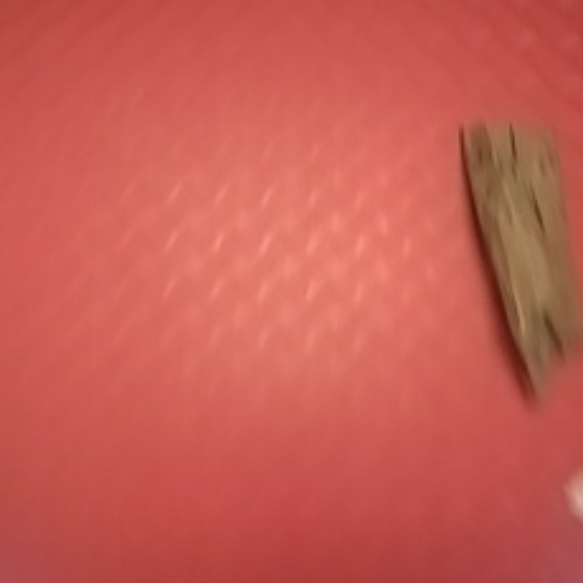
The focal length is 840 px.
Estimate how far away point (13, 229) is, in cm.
21.0
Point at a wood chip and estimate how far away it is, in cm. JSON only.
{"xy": [510, 160], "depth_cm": 19.7}
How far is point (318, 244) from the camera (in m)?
0.207
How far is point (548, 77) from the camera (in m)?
0.211
